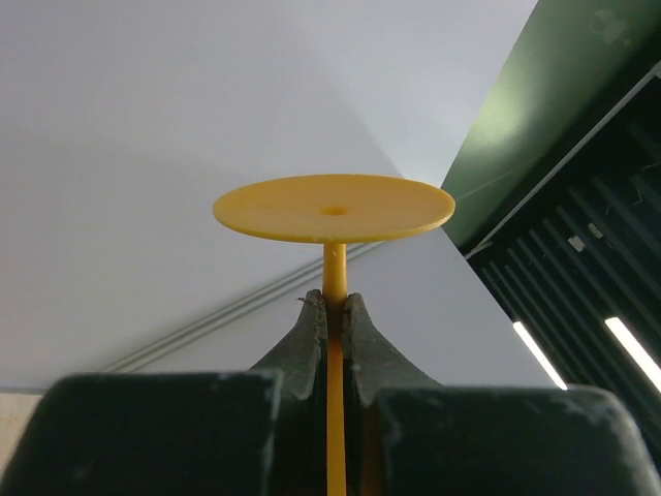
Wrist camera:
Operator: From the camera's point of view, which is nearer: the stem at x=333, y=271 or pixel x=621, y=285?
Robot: the stem at x=333, y=271
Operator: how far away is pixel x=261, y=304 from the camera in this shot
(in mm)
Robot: roughly 939 mm
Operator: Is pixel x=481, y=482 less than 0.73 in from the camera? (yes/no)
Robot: no
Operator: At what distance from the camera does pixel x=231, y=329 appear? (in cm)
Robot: roughly 92.3 cm
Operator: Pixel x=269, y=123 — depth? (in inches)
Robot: roughly 18.9 in
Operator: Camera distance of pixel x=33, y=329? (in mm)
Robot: roughly 591 mm
